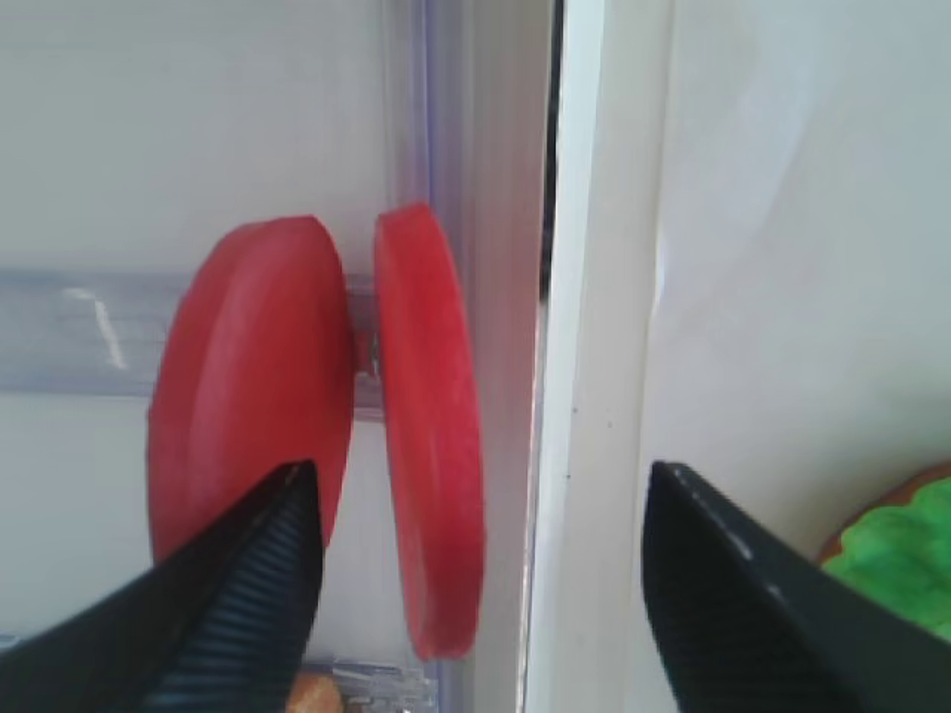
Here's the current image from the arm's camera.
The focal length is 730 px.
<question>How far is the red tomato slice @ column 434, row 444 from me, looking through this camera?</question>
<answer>10.0 centimetres</answer>
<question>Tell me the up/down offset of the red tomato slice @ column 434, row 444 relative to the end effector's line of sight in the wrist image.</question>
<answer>1.8 centimetres up</answer>
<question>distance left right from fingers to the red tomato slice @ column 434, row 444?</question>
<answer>0.7 centimetres to the left</answer>
